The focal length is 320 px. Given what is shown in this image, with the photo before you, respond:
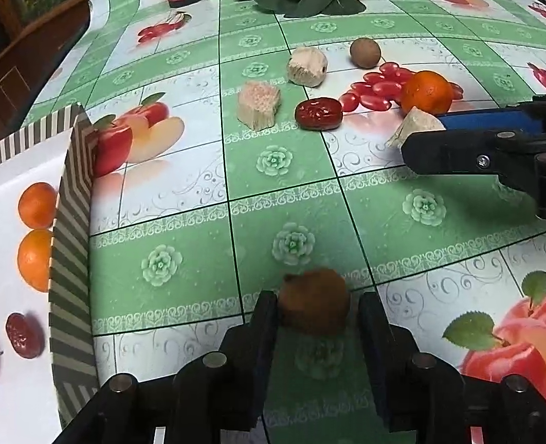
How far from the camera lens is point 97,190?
0.617 ft

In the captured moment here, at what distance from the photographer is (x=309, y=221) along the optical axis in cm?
15.2

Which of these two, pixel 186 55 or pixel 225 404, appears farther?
pixel 186 55

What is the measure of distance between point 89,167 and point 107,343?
118 millimetres

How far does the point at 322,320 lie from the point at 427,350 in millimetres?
47

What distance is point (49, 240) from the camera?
0.136m

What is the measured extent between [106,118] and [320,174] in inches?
7.40

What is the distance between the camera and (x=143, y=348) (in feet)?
0.430

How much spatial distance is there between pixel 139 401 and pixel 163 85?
9.37 inches

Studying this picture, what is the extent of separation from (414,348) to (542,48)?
38.0 centimetres

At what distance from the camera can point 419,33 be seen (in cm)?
23.5

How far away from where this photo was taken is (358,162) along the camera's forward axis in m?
0.166

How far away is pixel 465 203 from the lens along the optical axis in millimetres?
143

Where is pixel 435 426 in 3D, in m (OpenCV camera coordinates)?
(0.033, 0.044, 0.050)

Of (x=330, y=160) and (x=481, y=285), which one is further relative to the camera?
(x=330, y=160)

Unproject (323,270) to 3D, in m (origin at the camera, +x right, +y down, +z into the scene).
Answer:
(0.019, 0.019, 0.119)

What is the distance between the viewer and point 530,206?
0.443 ft

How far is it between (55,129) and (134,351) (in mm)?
174

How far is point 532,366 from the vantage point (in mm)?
94

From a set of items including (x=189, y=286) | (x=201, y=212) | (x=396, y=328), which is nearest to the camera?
(x=396, y=328)

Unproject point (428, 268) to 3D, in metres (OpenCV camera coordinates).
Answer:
(0.070, 0.021, 0.129)

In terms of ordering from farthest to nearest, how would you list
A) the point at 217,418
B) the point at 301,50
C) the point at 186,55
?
the point at 186,55
the point at 301,50
the point at 217,418

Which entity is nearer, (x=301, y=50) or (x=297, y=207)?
(x=297, y=207)
